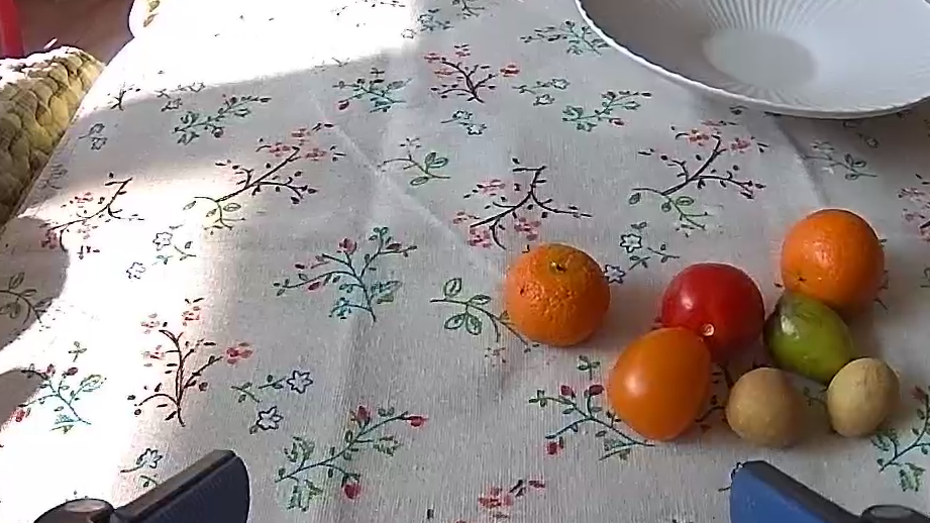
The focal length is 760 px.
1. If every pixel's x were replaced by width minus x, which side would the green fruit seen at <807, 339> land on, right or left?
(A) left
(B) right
A
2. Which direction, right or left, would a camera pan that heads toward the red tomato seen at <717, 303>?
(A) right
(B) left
A
